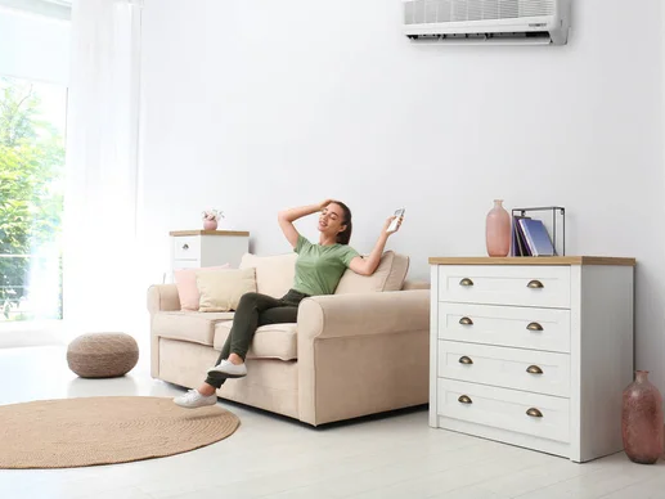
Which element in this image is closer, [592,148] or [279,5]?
[592,148]

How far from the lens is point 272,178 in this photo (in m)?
5.45

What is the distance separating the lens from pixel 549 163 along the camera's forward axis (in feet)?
11.8

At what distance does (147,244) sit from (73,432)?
3.92 metres

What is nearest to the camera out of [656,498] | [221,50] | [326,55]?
[656,498]

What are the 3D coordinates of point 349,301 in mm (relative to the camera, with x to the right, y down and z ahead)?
(79, 245, 3384)

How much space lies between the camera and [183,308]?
4615 millimetres

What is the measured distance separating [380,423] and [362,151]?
190 centimetres

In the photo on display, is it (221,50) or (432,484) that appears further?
(221,50)

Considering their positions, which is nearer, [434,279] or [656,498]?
[656,498]

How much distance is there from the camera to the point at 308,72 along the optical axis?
5144 millimetres

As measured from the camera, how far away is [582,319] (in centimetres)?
285

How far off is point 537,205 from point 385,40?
1584 mm

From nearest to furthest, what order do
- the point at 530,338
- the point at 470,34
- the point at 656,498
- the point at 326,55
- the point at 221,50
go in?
1. the point at 656,498
2. the point at 530,338
3. the point at 470,34
4. the point at 326,55
5. the point at 221,50

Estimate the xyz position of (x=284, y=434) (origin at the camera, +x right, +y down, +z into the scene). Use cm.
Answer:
(-22, 84, 329)

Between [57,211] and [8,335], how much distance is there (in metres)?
1.27

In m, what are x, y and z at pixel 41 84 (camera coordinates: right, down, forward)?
(-2.81, -1.60, 7.01)

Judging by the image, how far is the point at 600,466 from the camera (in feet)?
9.17

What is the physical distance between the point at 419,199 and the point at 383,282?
0.69m

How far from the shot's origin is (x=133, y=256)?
280 inches

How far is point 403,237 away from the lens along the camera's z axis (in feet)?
14.3

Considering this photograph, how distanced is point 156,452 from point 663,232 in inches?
92.0

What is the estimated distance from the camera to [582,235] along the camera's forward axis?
3.44 metres
